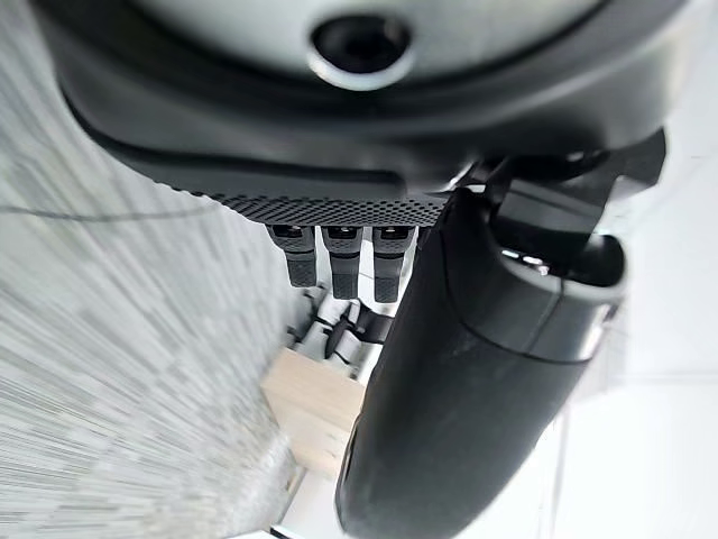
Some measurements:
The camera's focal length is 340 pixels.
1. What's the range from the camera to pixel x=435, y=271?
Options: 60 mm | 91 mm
60 mm
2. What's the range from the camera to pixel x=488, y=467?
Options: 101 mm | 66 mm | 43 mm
66 mm
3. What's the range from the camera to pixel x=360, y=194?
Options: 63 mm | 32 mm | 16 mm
63 mm
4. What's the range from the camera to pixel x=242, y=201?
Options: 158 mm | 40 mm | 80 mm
80 mm
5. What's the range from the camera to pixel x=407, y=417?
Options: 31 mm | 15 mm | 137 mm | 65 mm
65 mm
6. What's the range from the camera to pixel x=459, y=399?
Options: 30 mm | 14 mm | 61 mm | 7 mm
61 mm
